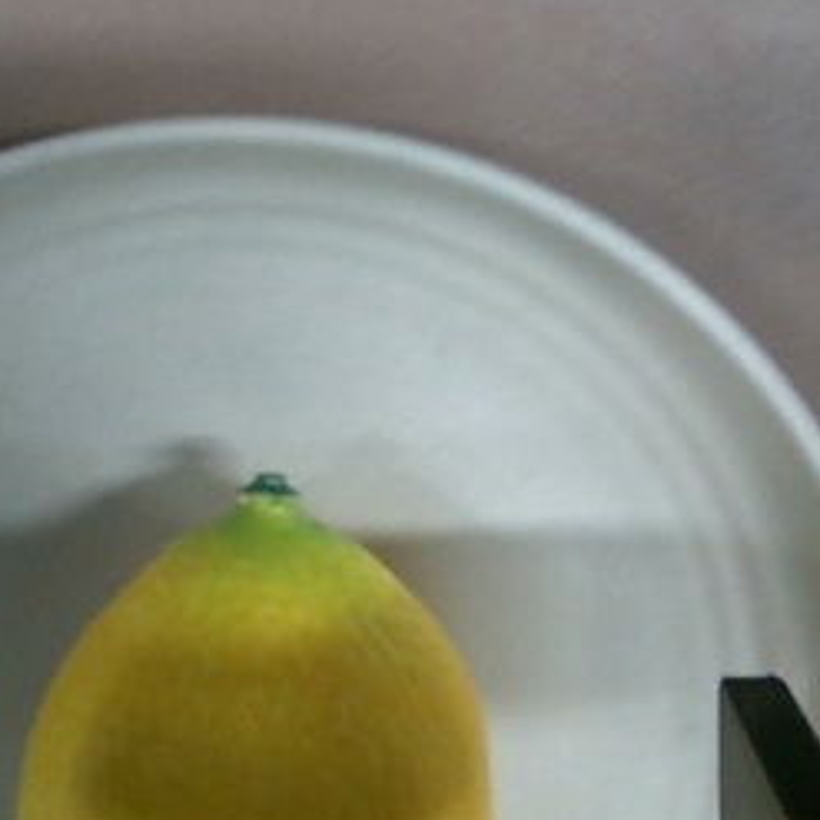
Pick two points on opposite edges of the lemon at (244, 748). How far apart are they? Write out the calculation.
True size ~ 5.4 cm
Opposite edges: (28, 748), (483, 748)
Size in the image = 483 - 28 = 455 px
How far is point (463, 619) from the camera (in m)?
0.198
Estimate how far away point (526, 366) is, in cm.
19.0
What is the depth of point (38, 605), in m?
0.193
